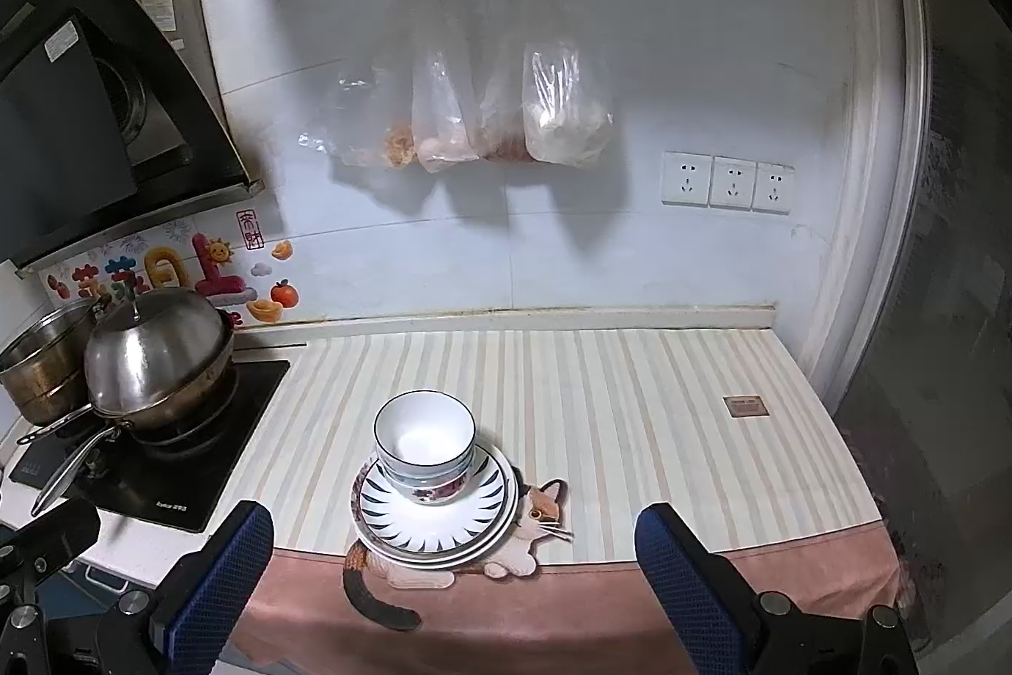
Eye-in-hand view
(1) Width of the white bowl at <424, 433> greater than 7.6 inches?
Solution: No.
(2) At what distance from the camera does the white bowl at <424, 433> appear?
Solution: It's roughly 53.6 centimeters from the lens.
